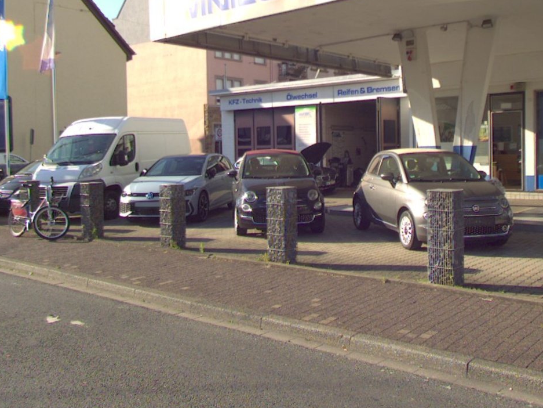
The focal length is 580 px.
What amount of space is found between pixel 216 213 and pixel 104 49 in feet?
77.3

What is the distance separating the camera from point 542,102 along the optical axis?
1597 centimetres

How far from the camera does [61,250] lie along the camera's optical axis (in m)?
9.81

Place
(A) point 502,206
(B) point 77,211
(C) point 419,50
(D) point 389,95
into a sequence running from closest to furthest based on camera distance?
(A) point 502,206, (C) point 419,50, (B) point 77,211, (D) point 389,95

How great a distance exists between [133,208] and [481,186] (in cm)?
687

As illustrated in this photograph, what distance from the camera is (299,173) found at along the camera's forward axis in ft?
35.4

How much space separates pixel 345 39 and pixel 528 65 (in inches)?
232

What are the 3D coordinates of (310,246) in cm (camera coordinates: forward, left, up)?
(928, -63, -64)

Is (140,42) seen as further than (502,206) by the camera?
Yes

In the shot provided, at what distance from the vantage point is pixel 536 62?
15263 mm

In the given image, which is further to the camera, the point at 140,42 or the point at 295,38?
the point at 140,42

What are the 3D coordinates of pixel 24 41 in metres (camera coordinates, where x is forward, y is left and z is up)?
(30.55, 13.21, 8.42)

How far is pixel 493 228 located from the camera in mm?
8321

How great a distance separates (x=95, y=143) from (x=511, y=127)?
1507cm

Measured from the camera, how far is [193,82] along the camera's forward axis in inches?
1626

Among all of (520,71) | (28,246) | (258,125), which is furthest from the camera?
(258,125)

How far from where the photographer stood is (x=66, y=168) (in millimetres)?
13432

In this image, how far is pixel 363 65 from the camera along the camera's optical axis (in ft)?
54.6

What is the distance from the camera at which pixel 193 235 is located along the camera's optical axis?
1094cm

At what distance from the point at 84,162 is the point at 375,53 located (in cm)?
786

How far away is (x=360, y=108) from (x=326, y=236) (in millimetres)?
15502

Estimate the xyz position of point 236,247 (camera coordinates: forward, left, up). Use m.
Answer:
(9.43, 0.57, -0.67)

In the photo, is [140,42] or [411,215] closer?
[411,215]
